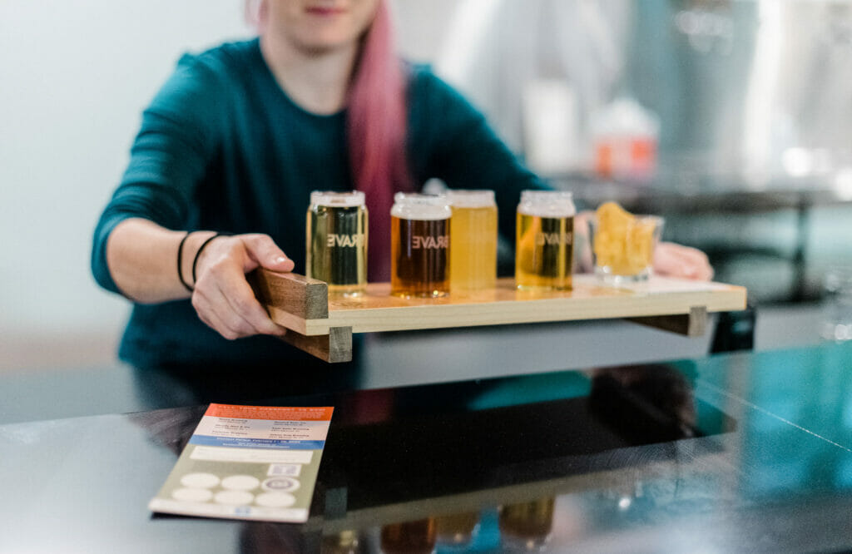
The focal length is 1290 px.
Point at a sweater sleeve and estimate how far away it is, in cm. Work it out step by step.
Location: (165, 158)
Opposite edges: (101, 285), (209, 66)
Size in pixels = √((209 - 101)² + (285 - 66)²) = 244 px
Actual size ≈ 27.1 cm
Depth = focal length · actual size / size in pixels = 1290 · 27.1 / 244 = 143.3 cm
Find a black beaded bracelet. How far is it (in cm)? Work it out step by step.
Location: (180, 264)
Opposite edges: (185, 288), (186, 231)
Size in pixels = √((186 - 185)² + (288 - 231)²) = 57 px
Actual size ≈ 5.5 cm
Depth = focal length · actual size / size in pixels = 1290 · 5.5 / 57 = 124.5 cm
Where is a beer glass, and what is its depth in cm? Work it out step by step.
Location: (338, 241)
Opposite edges: (334, 192), (344, 295)
Size in pixels = √((344 - 334)² + (295 - 192)²) = 103 px
Actual size ≈ 9.9 cm
Depth = focal length · actual size / size in pixels = 1290 · 9.9 / 103 = 124.0 cm
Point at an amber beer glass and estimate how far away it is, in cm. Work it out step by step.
Location: (420, 245)
Opposite edges: (420, 195), (420, 296)
Size in pixels = 296 - 195 = 101 px
Actual size ≈ 9.7 cm
Depth = focal length · actual size / size in pixels = 1290 · 9.7 / 101 = 123.9 cm
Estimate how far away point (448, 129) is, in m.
1.71
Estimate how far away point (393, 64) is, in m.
1.67
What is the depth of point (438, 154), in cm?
173.5
